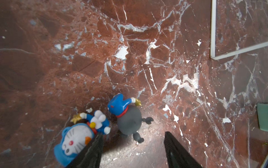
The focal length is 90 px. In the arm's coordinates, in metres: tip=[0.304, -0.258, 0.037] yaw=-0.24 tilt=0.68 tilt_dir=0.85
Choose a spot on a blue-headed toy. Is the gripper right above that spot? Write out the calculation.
Blue-headed toy: at (76, 139)
Going straight down, the gripper lands at: (131, 136)
Error right in the image ≈ -0.050 m
Error up in the image ≈ 0.005 m (measured parallel to the ground, though from here the point appears below the landing spot)
Image right, in the arm's axes = (cos(yaw), sin(yaw)) = (cos(-0.24), sin(-0.24)) = (0.971, -0.238)
Image up, in the arm's axes = (-sin(yaw), cos(yaw)) = (0.238, 0.971)
Move = error right × image right + error up × image up = -0.050 × (0.971, -0.238) + 0.005 × (0.238, 0.971) = (-0.047, 0.017) m
New position = tip + move = (0.304, -0.258) + (-0.047, 0.017) = (0.257, -0.241) m
Length of the move = √((-0.047)² + 0.017²) = 0.050 m
Lined up (within 0.02 m)? 0.050 ≥ 0.02, so no
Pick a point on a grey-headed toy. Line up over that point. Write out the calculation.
Grey-headed toy: at (128, 122)
Going straight down, the gripper lands at: (131, 136)
Error right in the image ≈ -0.005 m
Error up in the image ≈ 0.014 m
Image right, in the arm's axes = (cos(yaw), sin(yaw)) = (cos(-0.24), sin(-0.24)) = (0.971, -0.238)
Image up, in the arm's axes = (-sin(yaw), cos(yaw)) = (0.238, 0.971)
Move = error right × image right + error up × image up = -0.005 × (0.971, -0.238) + 0.014 × (0.238, 0.971) = (-0.002, 0.015) m
New position = tip + move = (0.304, -0.258) + (-0.002, 0.015) = (0.302, -0.243) m
Length of the move = √((-0.002)² + 0.015²) = 0.015 m
Lined up before moving (within 0.02 m)? 0.015 < 0.02, so yes
